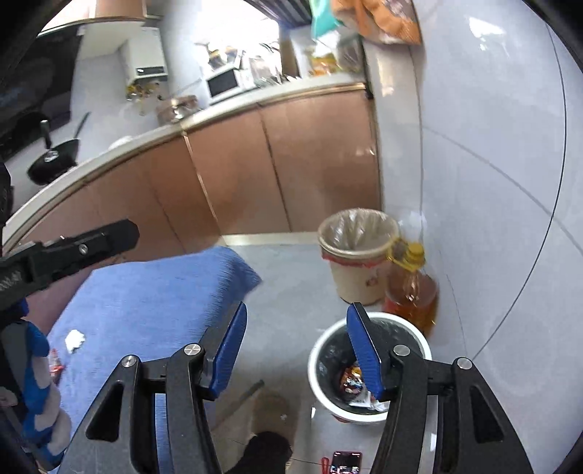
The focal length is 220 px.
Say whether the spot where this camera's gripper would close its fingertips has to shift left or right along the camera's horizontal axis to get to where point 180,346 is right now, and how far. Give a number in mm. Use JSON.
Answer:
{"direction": "left", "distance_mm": 159}

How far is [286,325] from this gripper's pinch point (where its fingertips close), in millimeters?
733

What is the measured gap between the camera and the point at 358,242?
0.834m

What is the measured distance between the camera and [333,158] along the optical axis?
0.881m

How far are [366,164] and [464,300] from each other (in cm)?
68.7

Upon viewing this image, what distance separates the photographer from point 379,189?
3.001 feet

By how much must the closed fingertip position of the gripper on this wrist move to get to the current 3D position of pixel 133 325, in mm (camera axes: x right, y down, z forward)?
(-286, 98, 171)

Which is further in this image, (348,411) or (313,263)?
(313,263)

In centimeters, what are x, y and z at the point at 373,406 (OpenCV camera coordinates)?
(18.2, 37.7, 41.6)

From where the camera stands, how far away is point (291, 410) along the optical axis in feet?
1.756

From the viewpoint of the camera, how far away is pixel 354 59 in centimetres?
50.7

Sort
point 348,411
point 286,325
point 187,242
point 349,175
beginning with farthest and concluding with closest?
point 187,242
point 349,175
point 286,325
point 348,411

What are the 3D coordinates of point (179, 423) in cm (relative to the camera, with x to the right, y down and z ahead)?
(-3.2, 4.7, 4.0)

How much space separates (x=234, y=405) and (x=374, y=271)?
0.623 m

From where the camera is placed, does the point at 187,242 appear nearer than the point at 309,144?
No

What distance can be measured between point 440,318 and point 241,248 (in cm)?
110.4

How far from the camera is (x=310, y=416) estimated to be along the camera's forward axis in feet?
1.681

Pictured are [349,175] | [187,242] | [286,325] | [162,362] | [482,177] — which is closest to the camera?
[162,362]

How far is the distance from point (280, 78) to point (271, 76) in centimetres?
7.6

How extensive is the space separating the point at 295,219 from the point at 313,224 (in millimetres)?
94

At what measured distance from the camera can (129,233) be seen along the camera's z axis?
10.5cm

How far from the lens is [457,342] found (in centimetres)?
34.9

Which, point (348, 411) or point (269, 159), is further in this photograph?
point (269, 159)

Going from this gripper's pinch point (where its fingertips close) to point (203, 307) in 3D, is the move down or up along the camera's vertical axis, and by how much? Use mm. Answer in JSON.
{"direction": "down", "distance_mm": 52}

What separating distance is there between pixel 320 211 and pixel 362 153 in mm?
341

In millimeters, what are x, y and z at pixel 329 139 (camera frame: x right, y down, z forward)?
(134, -444, 833)

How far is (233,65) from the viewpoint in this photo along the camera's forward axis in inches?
43.16
